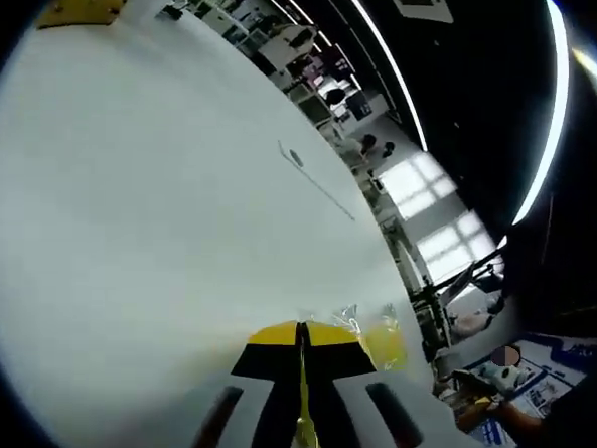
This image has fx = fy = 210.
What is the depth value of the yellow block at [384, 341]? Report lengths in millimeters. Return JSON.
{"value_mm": 225}

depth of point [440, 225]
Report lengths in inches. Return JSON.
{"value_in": 164.5}

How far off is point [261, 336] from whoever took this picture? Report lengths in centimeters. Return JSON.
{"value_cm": 9.1}

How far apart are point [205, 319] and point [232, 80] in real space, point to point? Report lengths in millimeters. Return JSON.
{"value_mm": 430}

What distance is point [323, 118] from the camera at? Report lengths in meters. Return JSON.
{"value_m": 2.318}

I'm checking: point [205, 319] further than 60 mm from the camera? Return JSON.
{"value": true}

